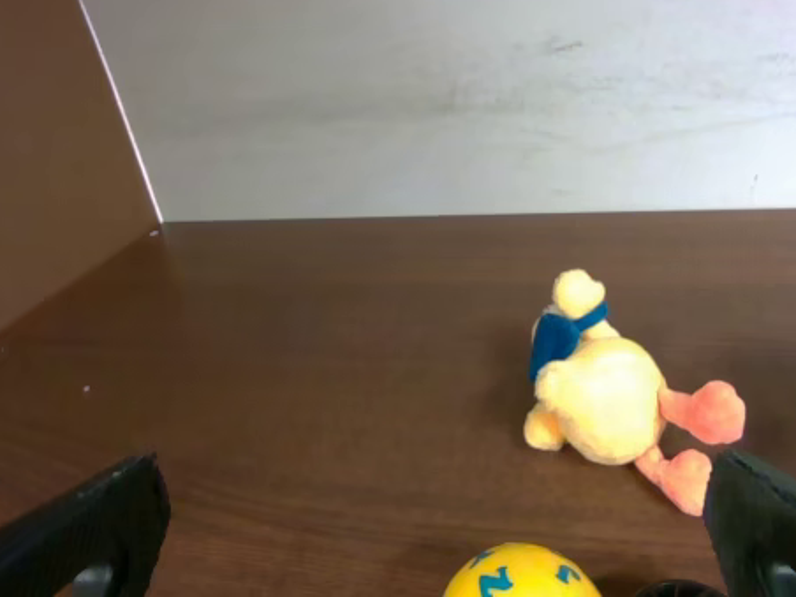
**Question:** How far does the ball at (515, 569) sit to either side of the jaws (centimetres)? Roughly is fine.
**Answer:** Right: 3 cm.

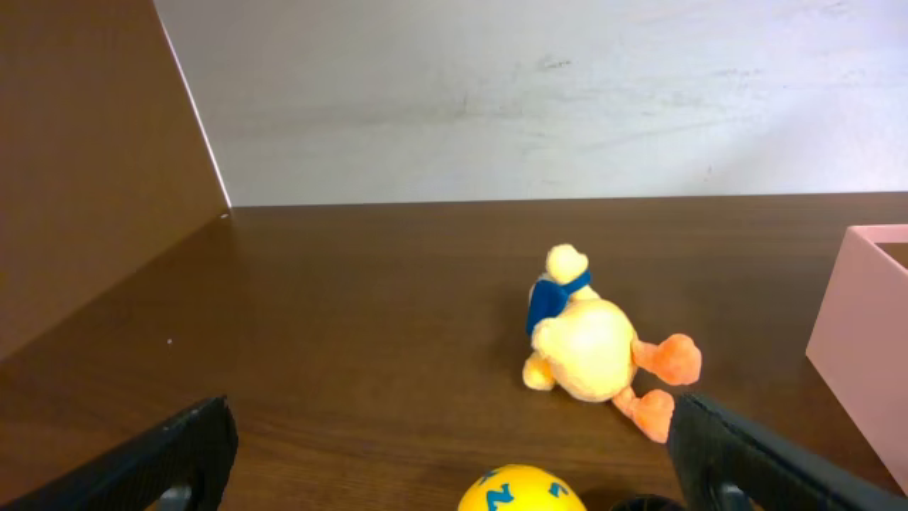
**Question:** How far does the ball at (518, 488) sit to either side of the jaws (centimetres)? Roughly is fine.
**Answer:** Right: 3 cm.

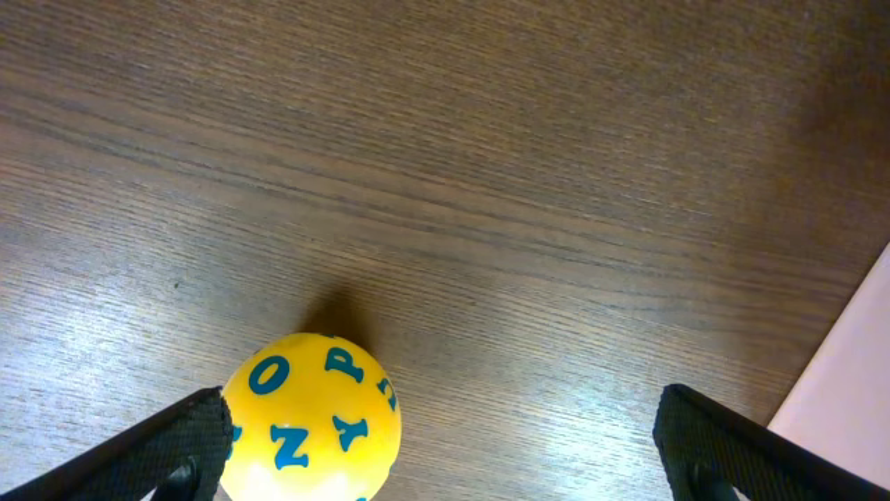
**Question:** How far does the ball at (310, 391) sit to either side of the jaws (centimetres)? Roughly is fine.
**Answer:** Left: 4 cm.

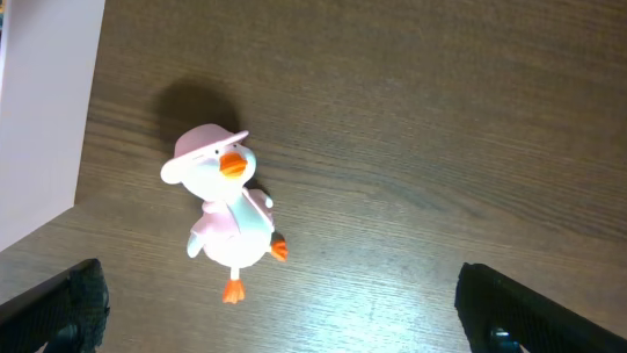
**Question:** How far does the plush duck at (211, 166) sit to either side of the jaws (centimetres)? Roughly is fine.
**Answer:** Left: 5 cm.

